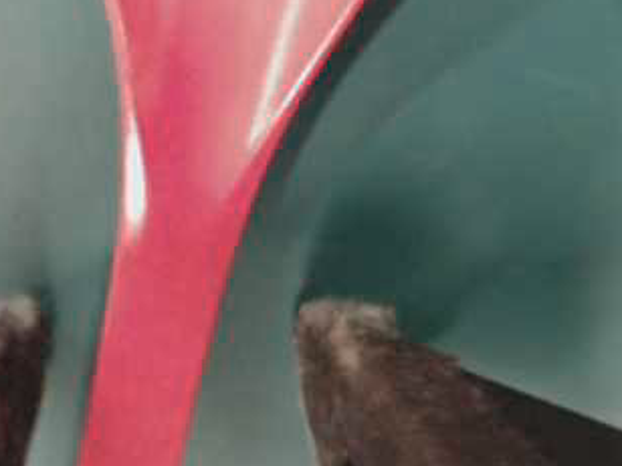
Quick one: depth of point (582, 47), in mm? Around 156 mm
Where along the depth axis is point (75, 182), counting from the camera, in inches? Around 6.4 in
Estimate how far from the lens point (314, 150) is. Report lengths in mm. Around 159 mm
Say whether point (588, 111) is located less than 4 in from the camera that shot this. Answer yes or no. No
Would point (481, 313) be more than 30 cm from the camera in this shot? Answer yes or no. No
